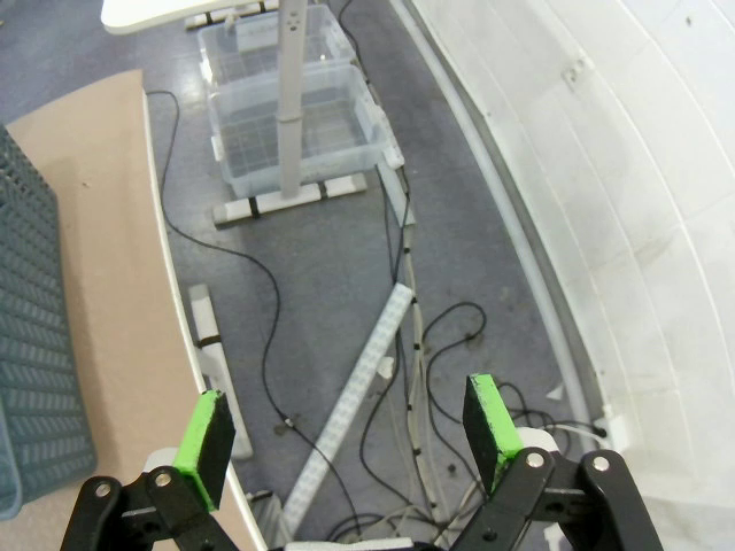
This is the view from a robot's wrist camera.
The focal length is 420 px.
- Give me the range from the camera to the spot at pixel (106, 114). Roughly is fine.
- The spot at pixel (106, 114) sits about 0.36 m away.
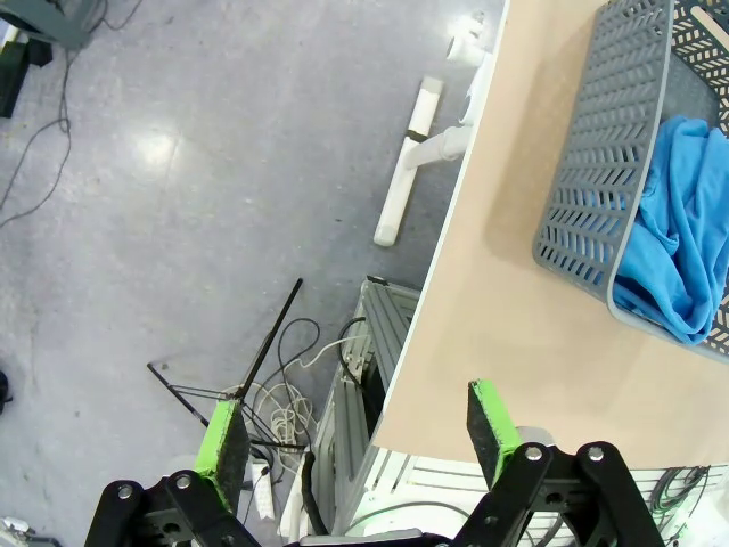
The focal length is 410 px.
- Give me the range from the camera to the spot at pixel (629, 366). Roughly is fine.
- The spot at pixel (629, 366) sits about 0.39 m away.
